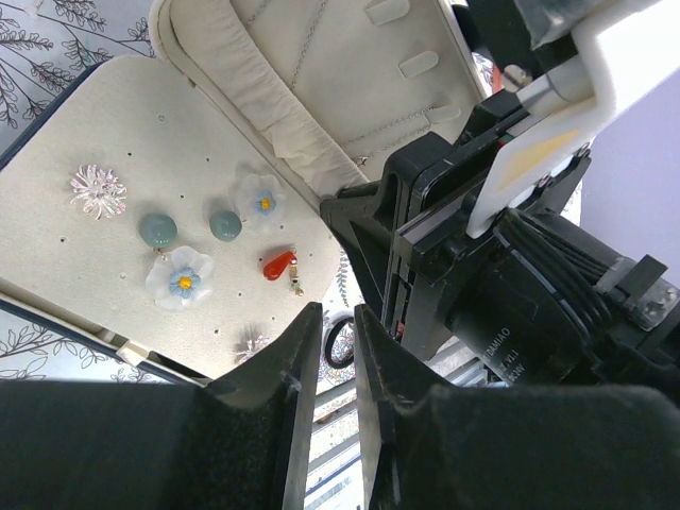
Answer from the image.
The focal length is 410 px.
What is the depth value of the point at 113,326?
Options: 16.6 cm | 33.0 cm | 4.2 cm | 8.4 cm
16.6 cm
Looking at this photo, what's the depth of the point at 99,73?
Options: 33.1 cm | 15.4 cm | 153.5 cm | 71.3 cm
15.4 cm
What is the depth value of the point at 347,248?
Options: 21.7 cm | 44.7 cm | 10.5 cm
21.7 cm
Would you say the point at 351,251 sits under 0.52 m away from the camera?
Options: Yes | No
Yes
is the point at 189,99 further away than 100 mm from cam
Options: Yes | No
Yes
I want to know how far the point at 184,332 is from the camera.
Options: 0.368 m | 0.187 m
0.187 m
